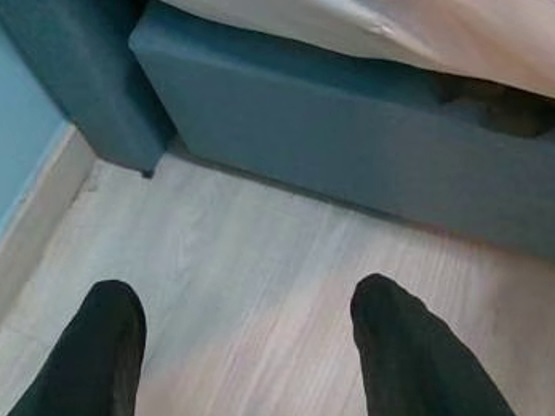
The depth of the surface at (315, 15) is 38.8 centimetres.
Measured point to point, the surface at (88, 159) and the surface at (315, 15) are 39.9 centimetres apart.
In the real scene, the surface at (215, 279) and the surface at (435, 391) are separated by 58.7 centimetres, point to point.
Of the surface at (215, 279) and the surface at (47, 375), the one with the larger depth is the surface at (215, 279).
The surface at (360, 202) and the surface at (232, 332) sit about 17.3 centimetres from each other.
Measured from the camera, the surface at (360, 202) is 61.4 centimetres away.
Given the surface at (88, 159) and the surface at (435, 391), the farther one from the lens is the surface at (88, 159).
